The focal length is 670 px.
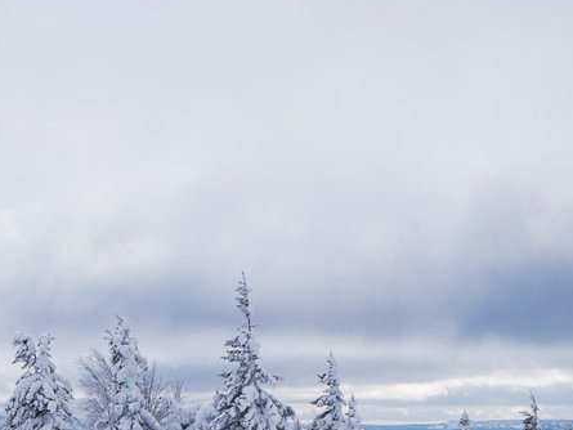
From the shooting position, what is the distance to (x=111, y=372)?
110 ft

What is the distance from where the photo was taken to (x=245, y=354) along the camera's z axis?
89.2 ft

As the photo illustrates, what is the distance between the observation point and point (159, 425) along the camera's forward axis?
31.2 metres

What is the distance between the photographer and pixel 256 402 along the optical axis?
2649 cm

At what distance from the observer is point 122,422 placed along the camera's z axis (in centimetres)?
3085

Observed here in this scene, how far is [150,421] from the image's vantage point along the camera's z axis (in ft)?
103

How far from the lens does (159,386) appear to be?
111 feet

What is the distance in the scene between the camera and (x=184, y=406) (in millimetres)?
31959

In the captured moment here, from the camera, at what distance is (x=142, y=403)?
31637 mm
